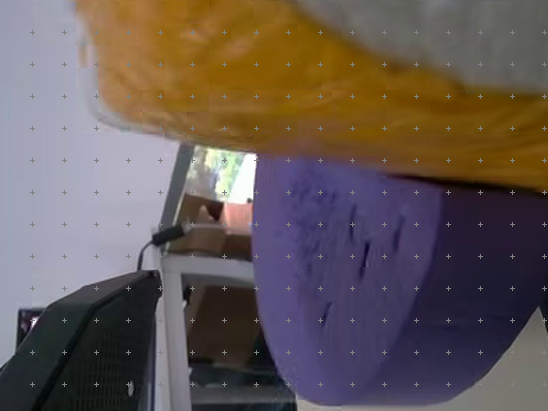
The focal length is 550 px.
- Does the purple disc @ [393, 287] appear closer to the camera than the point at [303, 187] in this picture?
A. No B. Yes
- B.
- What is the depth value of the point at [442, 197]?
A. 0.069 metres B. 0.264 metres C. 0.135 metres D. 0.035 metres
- A.
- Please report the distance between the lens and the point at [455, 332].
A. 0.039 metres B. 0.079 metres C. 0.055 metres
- B.
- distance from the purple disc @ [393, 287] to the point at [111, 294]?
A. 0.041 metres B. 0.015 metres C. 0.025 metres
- A.
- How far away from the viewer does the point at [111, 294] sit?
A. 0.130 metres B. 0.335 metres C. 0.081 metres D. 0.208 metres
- C.
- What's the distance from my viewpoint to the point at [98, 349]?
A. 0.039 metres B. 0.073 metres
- B.
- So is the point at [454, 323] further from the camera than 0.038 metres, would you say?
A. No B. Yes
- B.
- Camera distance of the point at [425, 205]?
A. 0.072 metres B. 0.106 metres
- A.
